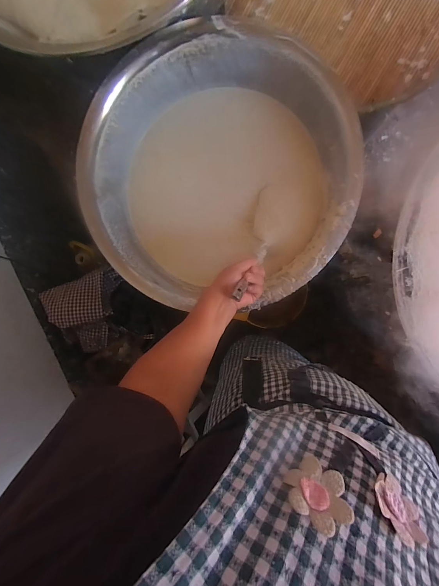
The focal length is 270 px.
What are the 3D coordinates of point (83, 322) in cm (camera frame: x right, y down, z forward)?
(-39.1, 8.4, 78.0)

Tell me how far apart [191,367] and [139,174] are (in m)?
0.507

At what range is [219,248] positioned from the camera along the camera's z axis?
0.695 meters

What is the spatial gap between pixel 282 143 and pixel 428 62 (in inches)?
14.83

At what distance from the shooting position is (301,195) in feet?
1.980

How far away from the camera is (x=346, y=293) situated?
1.045 meters

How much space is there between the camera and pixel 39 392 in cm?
71.2

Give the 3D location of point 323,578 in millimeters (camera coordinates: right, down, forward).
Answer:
(52, 144, 136)

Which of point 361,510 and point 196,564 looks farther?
point 361,510

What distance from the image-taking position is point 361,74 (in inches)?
24.54

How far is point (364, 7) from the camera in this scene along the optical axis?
0.615 meters

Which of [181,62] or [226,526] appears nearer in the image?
[226,526]

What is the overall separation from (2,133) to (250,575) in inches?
56.85

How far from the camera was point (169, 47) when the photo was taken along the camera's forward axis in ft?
1.703

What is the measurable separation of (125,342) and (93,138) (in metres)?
0.569

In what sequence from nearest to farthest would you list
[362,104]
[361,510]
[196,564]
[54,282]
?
[196,564] → [361,510] → [362,104] → [54,282]

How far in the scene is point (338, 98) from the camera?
1.628 ft

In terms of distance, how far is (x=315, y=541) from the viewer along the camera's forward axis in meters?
0.148

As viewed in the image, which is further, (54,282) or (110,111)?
(54,282)

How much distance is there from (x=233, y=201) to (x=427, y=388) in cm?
54.2

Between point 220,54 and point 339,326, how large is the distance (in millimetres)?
944

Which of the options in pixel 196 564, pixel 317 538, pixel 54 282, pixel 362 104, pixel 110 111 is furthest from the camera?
pixel 54 282

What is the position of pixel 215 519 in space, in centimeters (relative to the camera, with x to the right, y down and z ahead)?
(-0.2, 11.5, 13.9)
